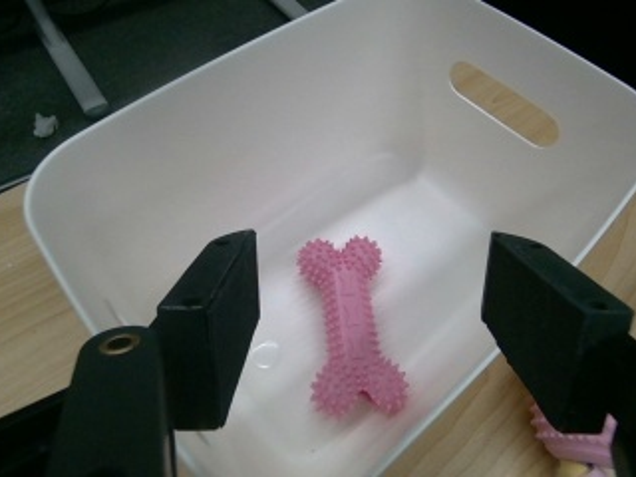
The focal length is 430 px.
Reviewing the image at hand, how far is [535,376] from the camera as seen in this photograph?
8.1 cm

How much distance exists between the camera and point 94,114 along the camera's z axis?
127.1cm

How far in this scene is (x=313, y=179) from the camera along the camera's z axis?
33.6 cm

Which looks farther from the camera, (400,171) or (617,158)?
(400,171)

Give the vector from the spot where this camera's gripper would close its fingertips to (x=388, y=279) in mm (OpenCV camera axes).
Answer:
(39, 22, 202)

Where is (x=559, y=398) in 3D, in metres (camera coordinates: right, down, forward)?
(0.042, 0.028, 0.074)

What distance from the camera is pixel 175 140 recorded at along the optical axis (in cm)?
22.9

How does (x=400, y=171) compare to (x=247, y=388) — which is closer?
(x=247, y=388)

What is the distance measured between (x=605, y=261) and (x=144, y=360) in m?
0.368

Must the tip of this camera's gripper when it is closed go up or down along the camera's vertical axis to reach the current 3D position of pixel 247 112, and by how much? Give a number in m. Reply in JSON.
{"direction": "up", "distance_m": 0.081}

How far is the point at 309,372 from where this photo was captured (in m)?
0.280

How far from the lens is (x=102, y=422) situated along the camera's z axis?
5.3cm

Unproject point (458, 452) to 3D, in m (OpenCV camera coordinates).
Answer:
(0.086, 0.132, 0.262)

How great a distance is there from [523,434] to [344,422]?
11.4 cm

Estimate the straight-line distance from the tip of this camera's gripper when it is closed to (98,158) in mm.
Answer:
153

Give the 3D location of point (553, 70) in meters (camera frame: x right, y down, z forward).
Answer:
(0.131, -0.094, 0.235)

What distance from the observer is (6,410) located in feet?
0.876

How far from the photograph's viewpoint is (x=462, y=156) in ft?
1.056

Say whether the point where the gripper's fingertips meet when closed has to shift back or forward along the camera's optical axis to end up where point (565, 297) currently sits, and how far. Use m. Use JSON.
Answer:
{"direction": "back", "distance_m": 0.041}

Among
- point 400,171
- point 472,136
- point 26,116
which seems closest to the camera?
point 472,136

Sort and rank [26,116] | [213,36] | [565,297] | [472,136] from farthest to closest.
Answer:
1. [213,36]
2. [26,116]
3. [472,136]
4. [565,297]

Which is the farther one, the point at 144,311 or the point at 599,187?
the point at 144,311

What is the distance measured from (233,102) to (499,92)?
30.8cm

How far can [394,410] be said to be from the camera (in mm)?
255

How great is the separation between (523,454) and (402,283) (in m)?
0.131

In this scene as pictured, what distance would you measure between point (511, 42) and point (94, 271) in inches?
10.15

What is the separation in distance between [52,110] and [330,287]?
1.364m
